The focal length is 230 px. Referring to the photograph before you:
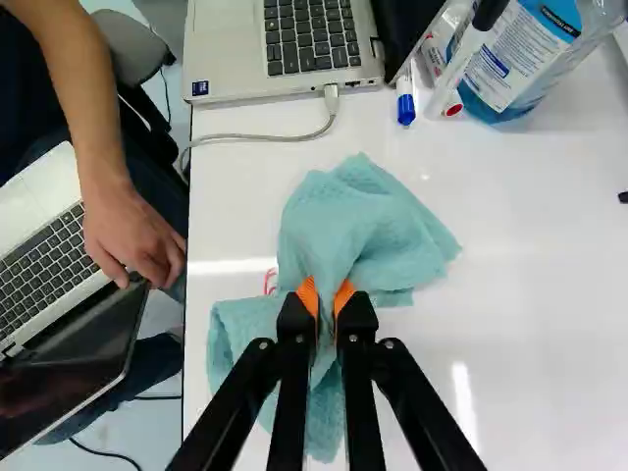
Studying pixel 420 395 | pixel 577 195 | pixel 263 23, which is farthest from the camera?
pixel 263 23

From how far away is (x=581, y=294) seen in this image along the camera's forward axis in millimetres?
212

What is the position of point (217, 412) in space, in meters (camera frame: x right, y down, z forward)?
(-0.042, 0.067, 0.092)

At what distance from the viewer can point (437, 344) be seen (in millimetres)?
206

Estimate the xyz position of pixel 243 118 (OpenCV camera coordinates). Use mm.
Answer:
(-87, -138, 256)

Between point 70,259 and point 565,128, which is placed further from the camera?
point 70,259

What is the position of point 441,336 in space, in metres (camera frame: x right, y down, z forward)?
(0.105, 0.081, 0.208)

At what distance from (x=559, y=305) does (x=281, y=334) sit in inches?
10.08

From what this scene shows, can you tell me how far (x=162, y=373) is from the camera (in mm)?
682

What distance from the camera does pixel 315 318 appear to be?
0.394 feet

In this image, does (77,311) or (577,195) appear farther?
(77,311)

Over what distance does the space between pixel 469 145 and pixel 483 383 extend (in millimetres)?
228

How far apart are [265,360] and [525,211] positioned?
0.888 ft

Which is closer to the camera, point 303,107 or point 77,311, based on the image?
point 303,107

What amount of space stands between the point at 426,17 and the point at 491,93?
0.09m

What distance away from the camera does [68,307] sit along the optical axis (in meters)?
0.30

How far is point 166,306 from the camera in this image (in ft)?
3.09

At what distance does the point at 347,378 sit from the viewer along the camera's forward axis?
105mm

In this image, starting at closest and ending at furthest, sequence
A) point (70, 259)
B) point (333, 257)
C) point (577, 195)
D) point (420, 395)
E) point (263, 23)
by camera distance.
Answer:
1. point (420, 395)
2. point (333, 257)
3. point (577, 195)
4. point (263, 23)
5. point (70, 259)

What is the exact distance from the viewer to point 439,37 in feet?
0.85

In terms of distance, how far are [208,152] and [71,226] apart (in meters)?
0.26

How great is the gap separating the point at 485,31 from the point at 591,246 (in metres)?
0.22

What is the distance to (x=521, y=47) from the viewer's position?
178 millimetres
